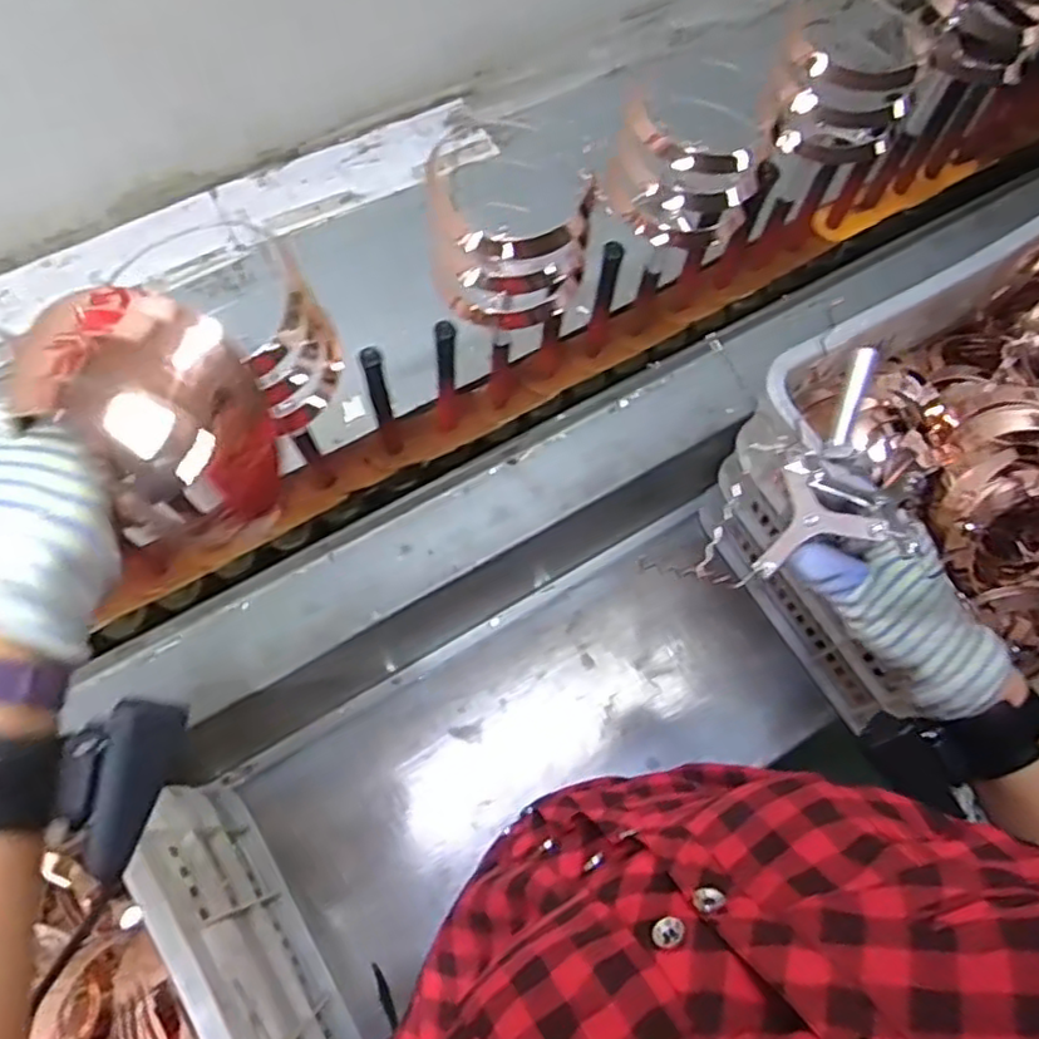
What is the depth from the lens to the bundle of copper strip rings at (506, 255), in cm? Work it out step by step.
Edges: (488, 125), (488, 330)
Real span across the view ≈ 13.9 cm
Span in pixels = 330 − 125 = 205 px
Focal length ≈ 780 px
Distance = focal length × real span ÷ span in pixels = 780 × 13.9 ÷ 205 = 52.9 cm
